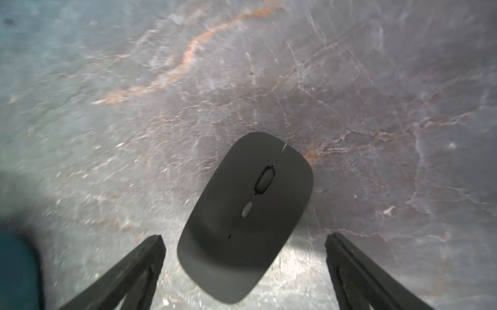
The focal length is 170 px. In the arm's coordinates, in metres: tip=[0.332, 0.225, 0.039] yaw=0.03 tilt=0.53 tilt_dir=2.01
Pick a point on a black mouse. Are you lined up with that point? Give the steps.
Black mouse: at (252, 201)
Spot straight below the gripper: (248, 243)
Gap right in the image ≈ 0.003 m
Gap up in the image ≈ 0.024 m
Image right, in the arm's axes = (cos(yaw), sin(yaw)) = (cos(0.03), sin(0.03)) = (1.000, 0.030)
Image up, in the arm's axes = (-sin(yaw), cos(yaw)) = (-0.030, 1.000)
Move = gap right × image right + gap up × image up = 0.003 × (1.000, 0.030) + 0.024 × (-0.030, 1.000) = (0.002, 0.024) m
New position = tip + move = (0.332, 0.225) + (0.002, 0.024) = (0.334, 0.249) m
Length of the move = √(0.002² + 0.024²) = 0.024 m
Lined up (within 0.02 m)? 0.024 ≥ 0.02, so no
